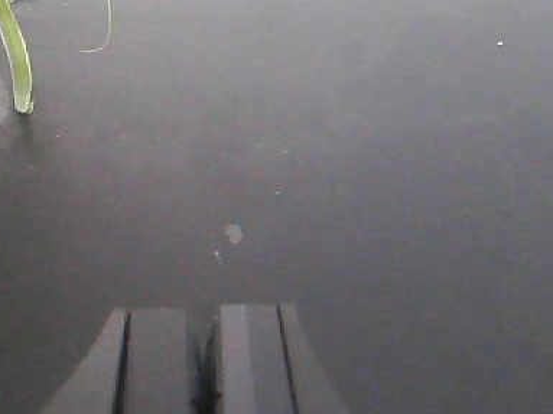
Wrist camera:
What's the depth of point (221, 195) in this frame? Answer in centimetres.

Approx. 36.7 centimetres.

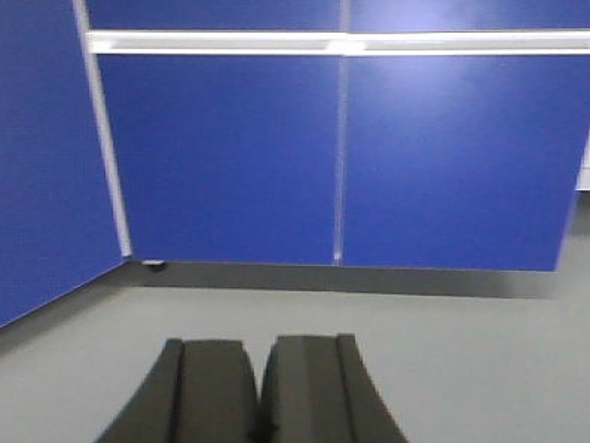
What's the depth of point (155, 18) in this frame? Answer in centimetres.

Approx. 104.9 centimetres.

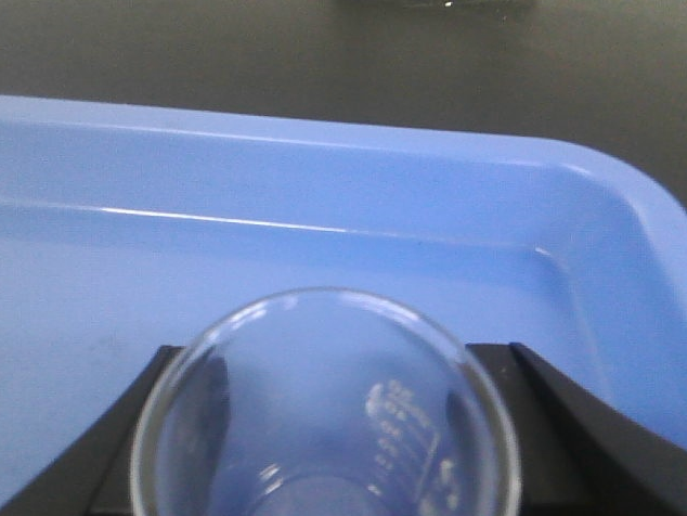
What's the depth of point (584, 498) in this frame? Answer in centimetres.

Approx. 7.4 centimetres.

